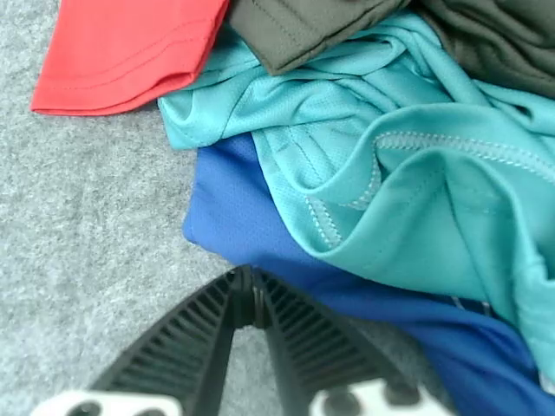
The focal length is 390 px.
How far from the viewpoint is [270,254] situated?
138 millimetres

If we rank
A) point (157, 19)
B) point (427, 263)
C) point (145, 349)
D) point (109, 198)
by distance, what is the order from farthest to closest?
point (109, 198) → point (157, 19) → point (427, 263) → point (145, 349)

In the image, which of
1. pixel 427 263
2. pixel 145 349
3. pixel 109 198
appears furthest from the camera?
pixel 109 198

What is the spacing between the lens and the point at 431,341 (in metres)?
0.13

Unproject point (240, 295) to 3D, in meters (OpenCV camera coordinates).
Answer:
(-0.011, 0.026, 0.116)

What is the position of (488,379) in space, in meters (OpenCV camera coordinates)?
(0.068, 0.054, 0.125)

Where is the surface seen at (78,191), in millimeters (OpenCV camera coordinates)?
(-87, -8, 172)

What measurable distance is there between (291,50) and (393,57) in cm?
4.4

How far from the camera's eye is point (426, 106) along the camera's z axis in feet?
0.43

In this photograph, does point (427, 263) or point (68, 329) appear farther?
point (68, 329)

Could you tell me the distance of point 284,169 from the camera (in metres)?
0.15

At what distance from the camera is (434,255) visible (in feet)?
0.41

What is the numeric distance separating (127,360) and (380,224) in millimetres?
80

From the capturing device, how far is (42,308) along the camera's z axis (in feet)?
0.52

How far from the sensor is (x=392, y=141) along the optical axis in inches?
5.33

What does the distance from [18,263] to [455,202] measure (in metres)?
0.17

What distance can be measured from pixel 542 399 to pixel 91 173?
0.19 meters

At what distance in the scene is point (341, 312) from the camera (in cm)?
14.1

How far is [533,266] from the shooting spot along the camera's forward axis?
10.2 cm

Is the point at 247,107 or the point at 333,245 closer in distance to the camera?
the point at 333,245

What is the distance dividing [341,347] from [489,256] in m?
0.06

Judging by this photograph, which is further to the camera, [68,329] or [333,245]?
[68,329]
